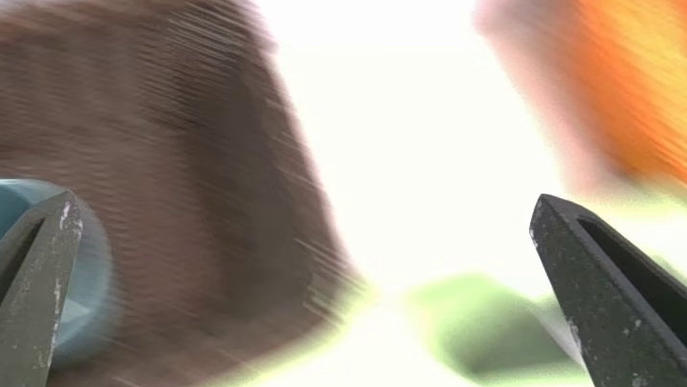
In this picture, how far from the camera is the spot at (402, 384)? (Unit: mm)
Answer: 367
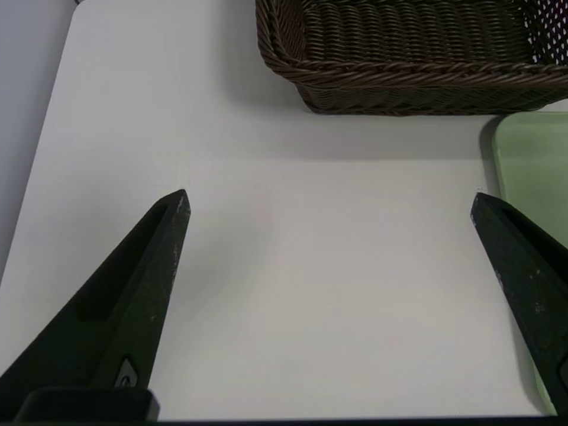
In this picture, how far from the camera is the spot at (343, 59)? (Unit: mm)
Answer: 381
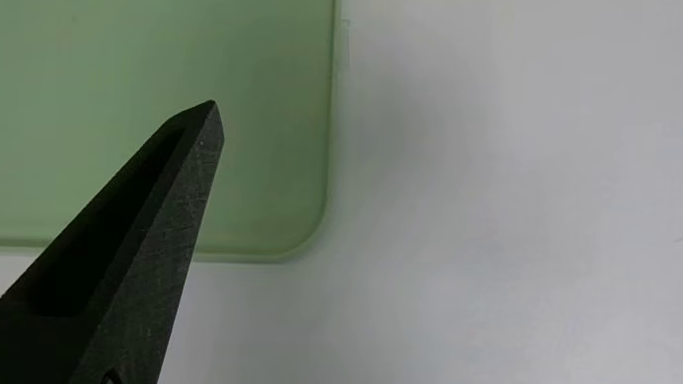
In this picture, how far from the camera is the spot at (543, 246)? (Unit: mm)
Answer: 344
